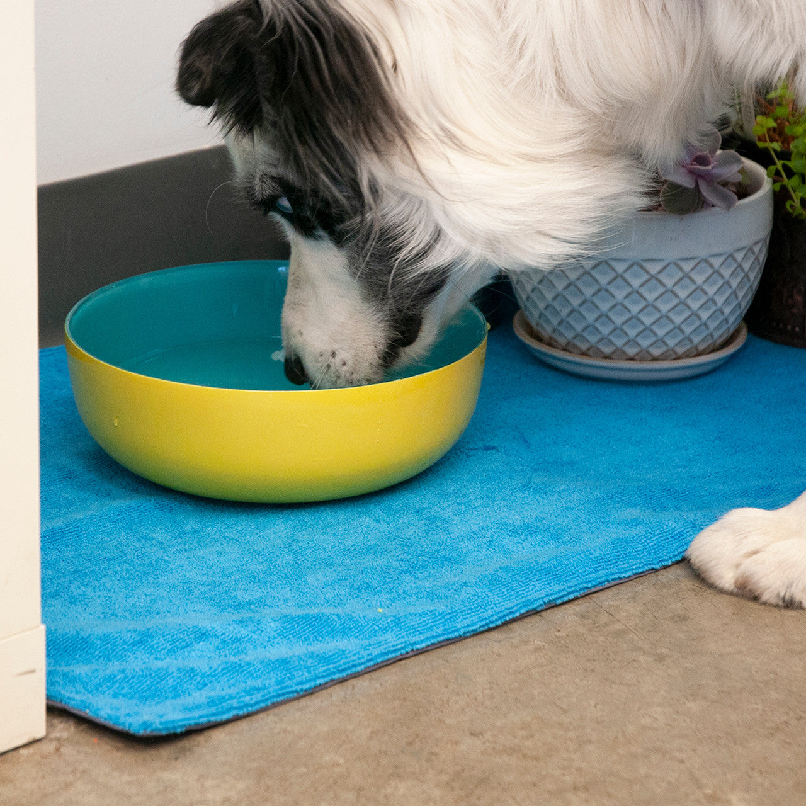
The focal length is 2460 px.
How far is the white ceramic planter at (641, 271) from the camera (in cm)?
163.4
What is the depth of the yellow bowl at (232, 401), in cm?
146.8
